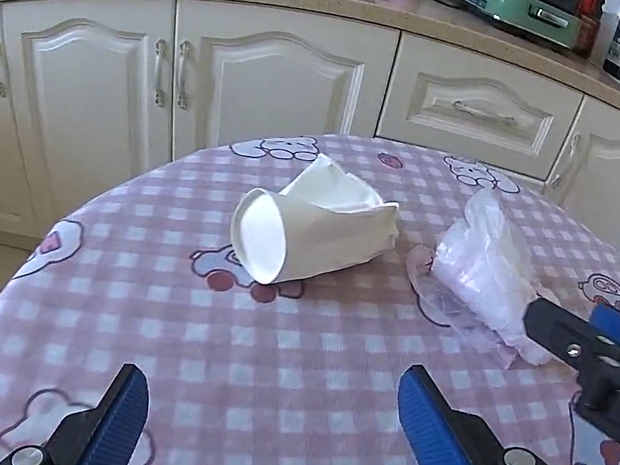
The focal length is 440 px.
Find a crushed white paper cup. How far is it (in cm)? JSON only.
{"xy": [329, 221], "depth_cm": 23.5}
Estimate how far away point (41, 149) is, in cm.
93.8
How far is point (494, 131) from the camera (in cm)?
77.5
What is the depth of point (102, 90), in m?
0.823
